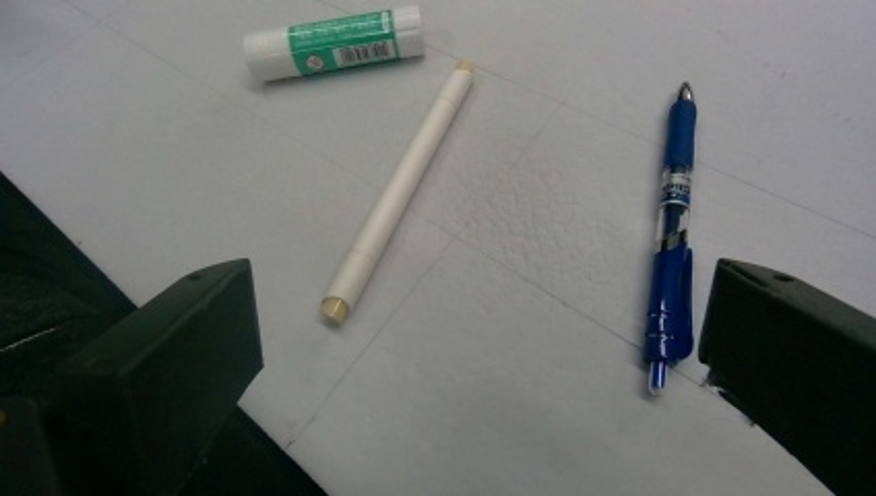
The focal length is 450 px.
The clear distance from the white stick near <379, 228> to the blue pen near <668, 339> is 9.6 cm.
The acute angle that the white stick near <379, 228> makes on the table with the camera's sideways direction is 67 degrees.
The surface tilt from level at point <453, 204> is 0 degrees.
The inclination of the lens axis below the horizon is 63 degrees.
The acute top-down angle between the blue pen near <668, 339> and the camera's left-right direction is 74 degrees.
